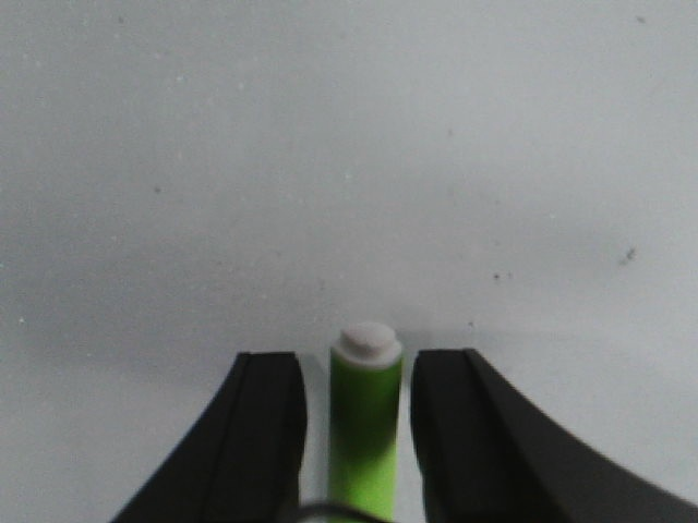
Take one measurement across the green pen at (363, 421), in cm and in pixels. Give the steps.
Physical size ≈ 1.5 cm
Edges: (329, 421), (397, 422)
Size in pixels = √((397 - 329)² + (422 - 421)²) = 68 px
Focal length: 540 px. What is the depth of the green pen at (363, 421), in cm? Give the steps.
Distance from the camera = focal length × physical size / size in pixels = 540 × 1.5 / 68 = 11.9 cm
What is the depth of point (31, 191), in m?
0.11
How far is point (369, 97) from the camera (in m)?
0.11
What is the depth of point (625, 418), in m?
0.13
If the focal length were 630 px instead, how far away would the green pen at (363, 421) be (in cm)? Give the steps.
Distance from the camera = focal length × physical size / size in pixels = 630 × 1.5 / 68 = 13.9 cm
